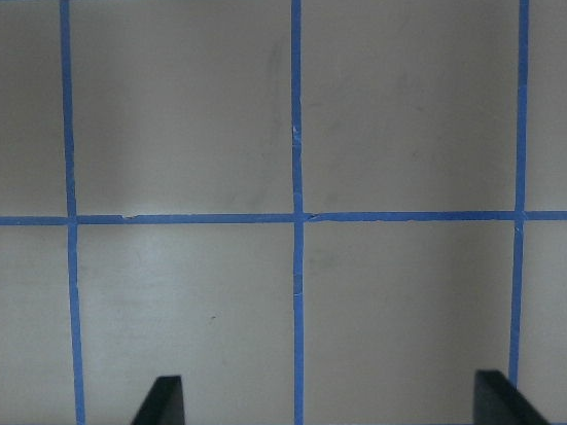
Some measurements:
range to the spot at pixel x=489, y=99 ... 500 mm.
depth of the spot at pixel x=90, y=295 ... 529 mm.
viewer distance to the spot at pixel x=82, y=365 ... 536 mm.
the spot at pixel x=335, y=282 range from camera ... 521 mm.
